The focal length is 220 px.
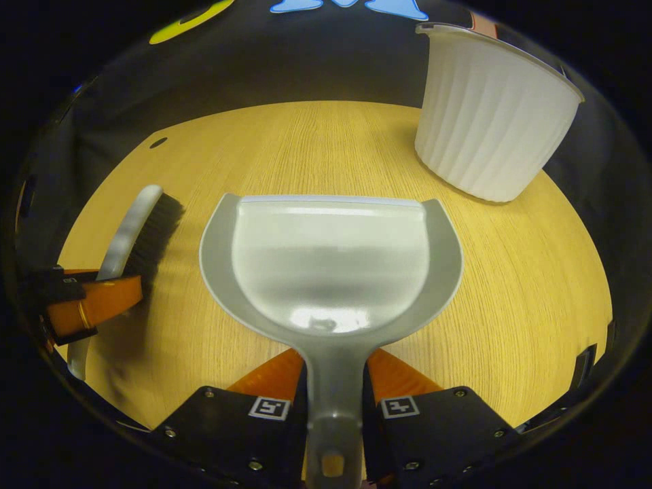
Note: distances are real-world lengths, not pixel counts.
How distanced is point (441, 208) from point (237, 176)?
0.241m

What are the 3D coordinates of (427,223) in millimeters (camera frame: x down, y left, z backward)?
(-22, -92, -181)

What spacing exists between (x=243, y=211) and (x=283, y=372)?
0.508 ft

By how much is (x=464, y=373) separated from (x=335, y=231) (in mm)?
184

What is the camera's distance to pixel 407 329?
12.0 centimetres

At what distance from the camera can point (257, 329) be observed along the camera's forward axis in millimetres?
118

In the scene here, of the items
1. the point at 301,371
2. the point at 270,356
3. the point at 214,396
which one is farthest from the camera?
the point at 270,356

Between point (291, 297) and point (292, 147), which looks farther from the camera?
point (292, 147)

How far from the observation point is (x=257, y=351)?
5.76 inches

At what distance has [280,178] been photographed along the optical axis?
24.8 centimetres

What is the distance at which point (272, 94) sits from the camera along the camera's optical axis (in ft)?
1.352

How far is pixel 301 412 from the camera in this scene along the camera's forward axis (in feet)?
0.218

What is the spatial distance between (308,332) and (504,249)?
0.764ft

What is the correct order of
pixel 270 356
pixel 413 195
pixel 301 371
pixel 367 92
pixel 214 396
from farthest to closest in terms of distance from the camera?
pixel 367 92 → pixel 413 195 → pixel 270 356 → pixel 301 371 → pixel 214 396

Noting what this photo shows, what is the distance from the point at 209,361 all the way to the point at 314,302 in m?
0.111

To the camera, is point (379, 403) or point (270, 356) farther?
point (270, 356)

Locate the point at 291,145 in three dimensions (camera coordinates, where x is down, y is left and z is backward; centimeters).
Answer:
(-16.8, 5.3, -29.1)

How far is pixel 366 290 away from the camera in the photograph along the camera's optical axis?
160mm

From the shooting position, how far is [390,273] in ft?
0.544

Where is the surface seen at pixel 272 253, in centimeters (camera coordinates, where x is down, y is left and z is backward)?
(0.8, 4.4, -17.4)

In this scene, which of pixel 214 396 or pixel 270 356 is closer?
pixel 214 396

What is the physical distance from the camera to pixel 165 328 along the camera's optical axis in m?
0.151

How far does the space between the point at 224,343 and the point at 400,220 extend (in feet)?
0.637
